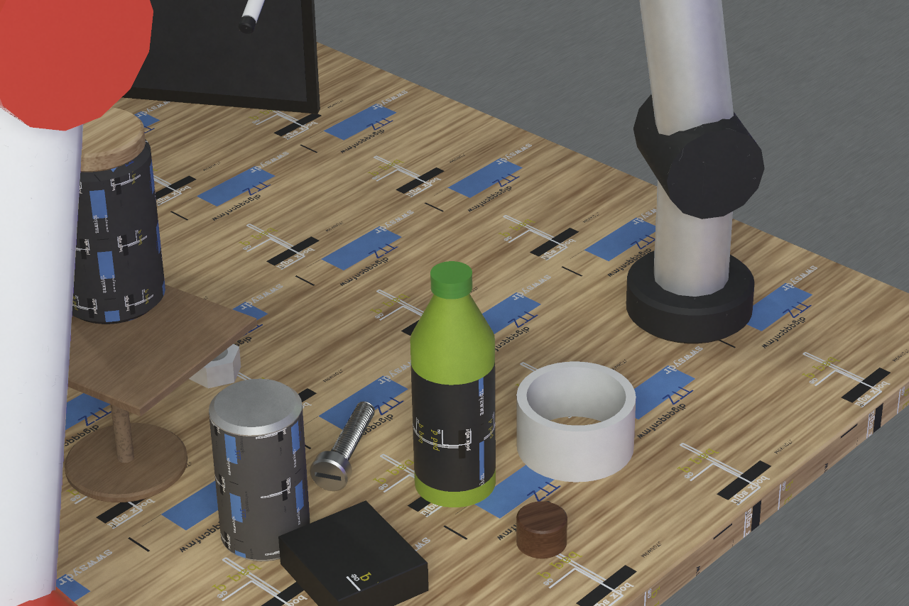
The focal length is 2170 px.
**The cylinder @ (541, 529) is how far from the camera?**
1.56 m

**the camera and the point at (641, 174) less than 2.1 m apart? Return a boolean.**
false

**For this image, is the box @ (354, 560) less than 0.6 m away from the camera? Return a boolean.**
false

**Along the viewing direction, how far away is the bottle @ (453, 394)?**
1.57 m

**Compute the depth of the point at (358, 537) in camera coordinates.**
1.56 m

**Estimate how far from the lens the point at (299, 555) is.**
1.54 m

